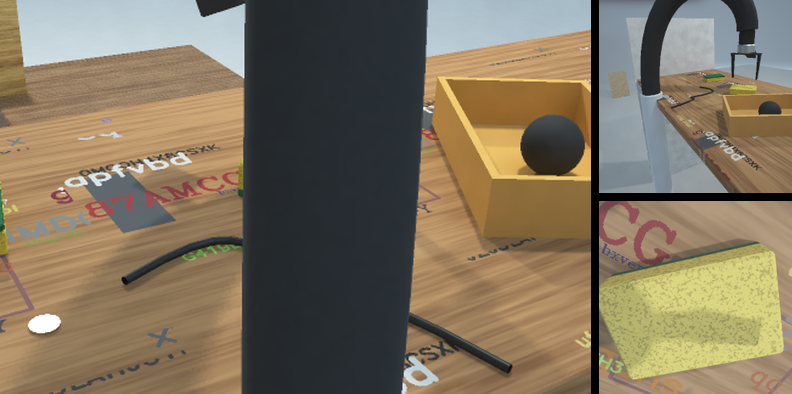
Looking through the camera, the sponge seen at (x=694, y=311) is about 124 millimetres away.
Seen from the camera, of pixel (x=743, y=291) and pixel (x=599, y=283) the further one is pixel (x=599, y=283).
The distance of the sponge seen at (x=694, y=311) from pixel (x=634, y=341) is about 41 millimetres.
